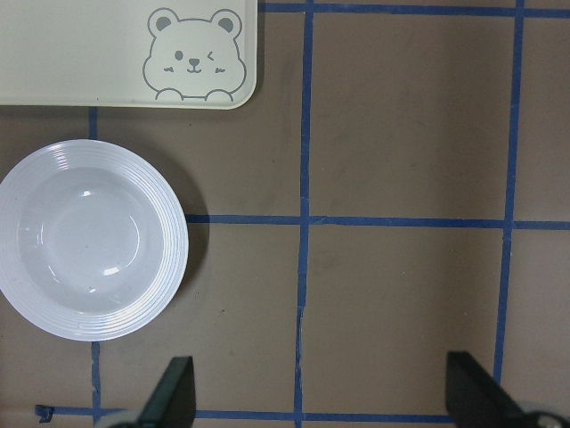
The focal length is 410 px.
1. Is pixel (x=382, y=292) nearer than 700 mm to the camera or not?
yes
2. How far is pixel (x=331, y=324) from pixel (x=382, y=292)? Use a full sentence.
The 3D distance between pixel (x=331, y=324) and pixel (x=382, y=292) comes to 71 mm.
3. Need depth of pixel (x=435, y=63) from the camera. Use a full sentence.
By my estimate, pixel (x=435, y=63) is 465 mm from the camera.
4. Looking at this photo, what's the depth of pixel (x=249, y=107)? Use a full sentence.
Pixel (x=249, y=107) lies at roughly 468 mm from the camera.
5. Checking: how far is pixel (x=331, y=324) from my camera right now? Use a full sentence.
Along the camera's viewing axis, pixel (x=331, y=324) is 489 mm out.
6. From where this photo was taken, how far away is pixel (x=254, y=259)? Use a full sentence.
Pixel (x=254, y=259) sits 483 mm from the camera.
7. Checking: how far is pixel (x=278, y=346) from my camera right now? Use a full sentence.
Looking through the camera, pixel (x=278, y=346) is about 491 mm away.
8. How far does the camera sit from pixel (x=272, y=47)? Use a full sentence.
The distance from the camera to pixel (x=272, y=47) is 463 mm.
